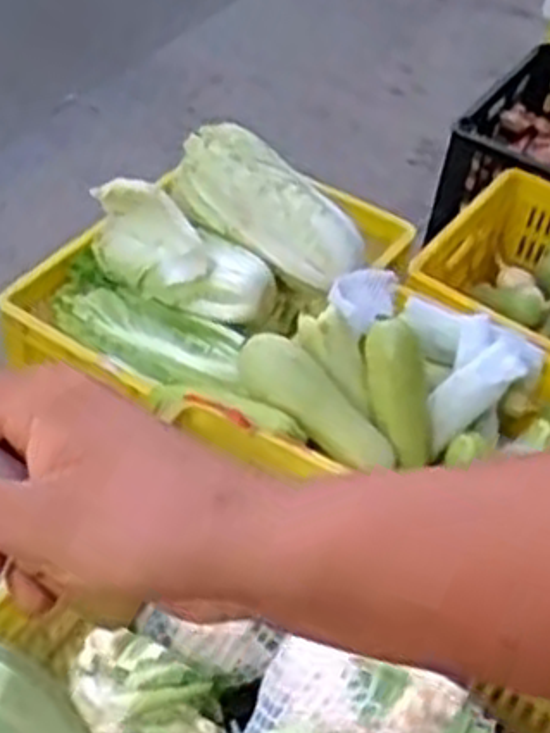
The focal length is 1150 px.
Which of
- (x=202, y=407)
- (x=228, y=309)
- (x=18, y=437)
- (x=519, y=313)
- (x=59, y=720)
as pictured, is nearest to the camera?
(x=59, y=720)

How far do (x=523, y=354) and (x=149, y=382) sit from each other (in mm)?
482

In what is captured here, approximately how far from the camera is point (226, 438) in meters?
1.32

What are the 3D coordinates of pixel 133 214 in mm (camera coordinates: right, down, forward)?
(-194, -208, 1569)

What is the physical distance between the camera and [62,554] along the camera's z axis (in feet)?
1.02

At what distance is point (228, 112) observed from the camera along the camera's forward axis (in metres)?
2.52

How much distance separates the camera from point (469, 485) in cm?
32.9

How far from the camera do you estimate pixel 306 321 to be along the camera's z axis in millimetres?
1402

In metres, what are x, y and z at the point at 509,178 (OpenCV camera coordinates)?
(0.369, -0.297, 1.821)

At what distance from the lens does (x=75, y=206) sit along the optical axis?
215.4cm

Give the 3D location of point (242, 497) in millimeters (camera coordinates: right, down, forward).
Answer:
(-9, 36, 318)

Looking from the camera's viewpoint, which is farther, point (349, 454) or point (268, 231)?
point (268, 231)

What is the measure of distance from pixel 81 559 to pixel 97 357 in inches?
47.82

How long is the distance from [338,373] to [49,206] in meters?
0.94

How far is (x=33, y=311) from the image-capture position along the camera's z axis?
5.011 ft

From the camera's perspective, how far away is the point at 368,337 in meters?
1.42

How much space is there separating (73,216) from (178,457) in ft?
6.18

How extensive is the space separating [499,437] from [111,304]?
55.0 centimetres

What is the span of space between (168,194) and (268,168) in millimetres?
140

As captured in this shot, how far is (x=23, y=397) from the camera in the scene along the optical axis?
1.080ft

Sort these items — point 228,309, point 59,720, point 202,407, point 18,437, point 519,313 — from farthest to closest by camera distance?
point 519,313
point 228,309
point 202,407
point 18,437
point 59,720

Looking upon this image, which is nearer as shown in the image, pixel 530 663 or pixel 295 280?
pixel 530 663

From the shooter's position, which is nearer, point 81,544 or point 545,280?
point 81,544
